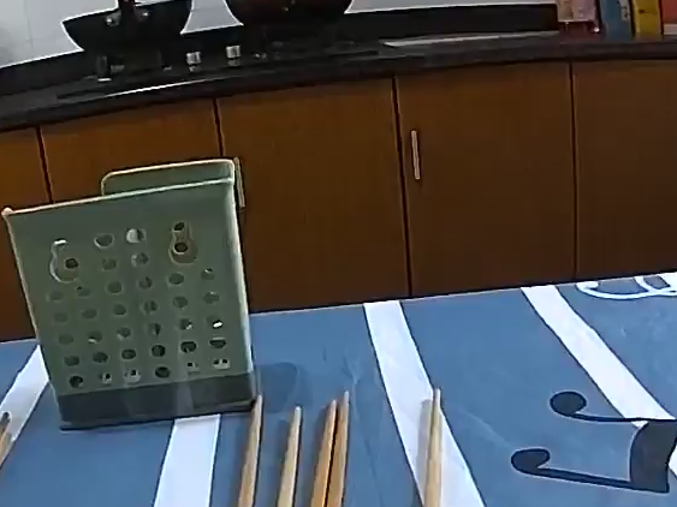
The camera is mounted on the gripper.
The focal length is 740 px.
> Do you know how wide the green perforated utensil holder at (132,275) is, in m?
Roughly 0.128 m.
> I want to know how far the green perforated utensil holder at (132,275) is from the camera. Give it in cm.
Approximately 41.6 cm.
